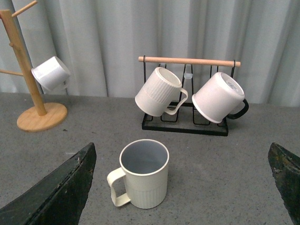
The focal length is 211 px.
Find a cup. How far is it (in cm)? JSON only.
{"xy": [144, 175], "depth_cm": 31.9}
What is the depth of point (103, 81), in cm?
69.4
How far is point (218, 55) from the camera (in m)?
0.631
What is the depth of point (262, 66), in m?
0.629
